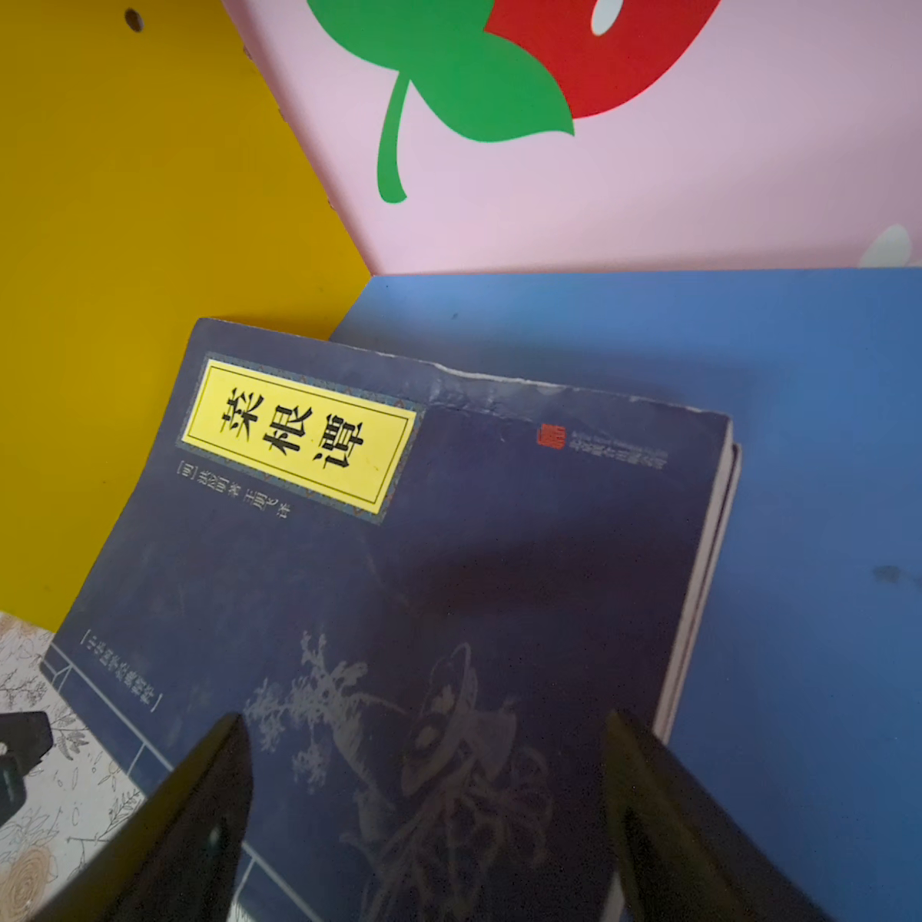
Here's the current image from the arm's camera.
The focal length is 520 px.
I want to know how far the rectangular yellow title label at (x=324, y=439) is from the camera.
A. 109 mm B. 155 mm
B
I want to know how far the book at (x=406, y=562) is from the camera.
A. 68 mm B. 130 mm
B
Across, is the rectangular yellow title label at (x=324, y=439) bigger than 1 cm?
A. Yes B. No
A
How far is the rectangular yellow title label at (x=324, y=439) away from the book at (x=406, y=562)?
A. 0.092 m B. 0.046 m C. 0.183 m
B
